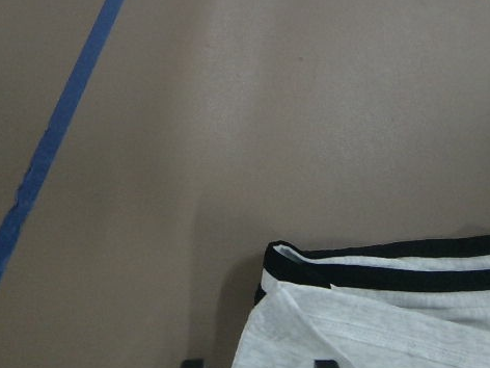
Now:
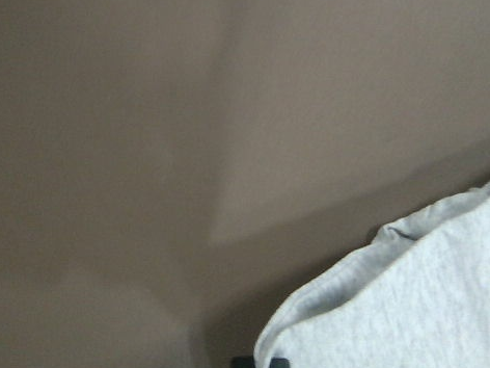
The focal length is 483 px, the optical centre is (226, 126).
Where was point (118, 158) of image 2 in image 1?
out of view
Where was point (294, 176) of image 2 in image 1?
out of view
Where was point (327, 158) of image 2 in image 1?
out of view
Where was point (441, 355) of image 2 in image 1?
out of view
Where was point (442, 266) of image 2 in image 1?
out of view
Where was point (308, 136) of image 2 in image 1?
out of view
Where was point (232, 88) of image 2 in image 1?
out of view
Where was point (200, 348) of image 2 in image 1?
out of view
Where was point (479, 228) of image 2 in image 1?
out of view
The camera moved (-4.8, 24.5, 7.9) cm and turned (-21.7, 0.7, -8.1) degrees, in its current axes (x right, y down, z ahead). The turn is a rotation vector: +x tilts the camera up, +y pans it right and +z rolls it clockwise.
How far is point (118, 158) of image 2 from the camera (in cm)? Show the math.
Same point in image 1: out of view, so can't triangulate
Depth: about 17.3 cm
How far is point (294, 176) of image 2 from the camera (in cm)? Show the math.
Same point in image 1: out of view, so can't triangulate
Depth: about 19.4 cm
